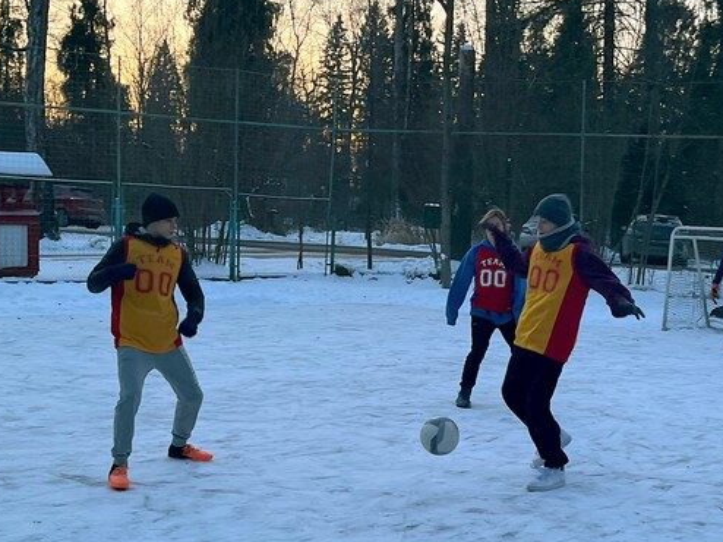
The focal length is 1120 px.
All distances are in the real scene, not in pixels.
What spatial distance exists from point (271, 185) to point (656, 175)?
8.03 meters

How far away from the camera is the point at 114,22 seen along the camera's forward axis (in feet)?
146

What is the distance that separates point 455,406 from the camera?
9.62 metres

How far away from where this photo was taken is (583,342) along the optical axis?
48.8ft

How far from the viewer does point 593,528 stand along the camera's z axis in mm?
5835

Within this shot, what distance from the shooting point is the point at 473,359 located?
31.5ft

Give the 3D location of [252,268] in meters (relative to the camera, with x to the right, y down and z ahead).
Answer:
(-2.33, -0.03, 24.26)

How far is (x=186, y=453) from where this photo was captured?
7.35 m

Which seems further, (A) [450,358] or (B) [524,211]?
(B) [524,211]

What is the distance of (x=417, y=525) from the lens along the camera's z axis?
588cm

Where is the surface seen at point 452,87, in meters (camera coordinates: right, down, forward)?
(2.15, -4.26, 26.30)

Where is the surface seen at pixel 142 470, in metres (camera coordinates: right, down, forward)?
(-1.37, 1.26, 7.06)

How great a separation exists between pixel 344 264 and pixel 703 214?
324 inches

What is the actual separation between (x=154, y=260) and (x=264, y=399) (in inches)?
125

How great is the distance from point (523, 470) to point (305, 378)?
4.22m

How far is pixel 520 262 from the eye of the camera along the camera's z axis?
8.97m

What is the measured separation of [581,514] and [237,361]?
6772 millimetres

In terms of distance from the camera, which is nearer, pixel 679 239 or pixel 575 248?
pixel 575 248

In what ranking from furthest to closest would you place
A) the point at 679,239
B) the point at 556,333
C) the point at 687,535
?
1. the point at 679,239
2. the point at 556,333
3. the point at 687,535

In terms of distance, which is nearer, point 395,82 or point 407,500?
point 407,500

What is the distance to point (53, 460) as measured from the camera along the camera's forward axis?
726 cm

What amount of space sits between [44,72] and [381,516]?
2182cm

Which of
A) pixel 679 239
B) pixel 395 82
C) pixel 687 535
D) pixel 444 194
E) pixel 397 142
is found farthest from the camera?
pixel 395 82
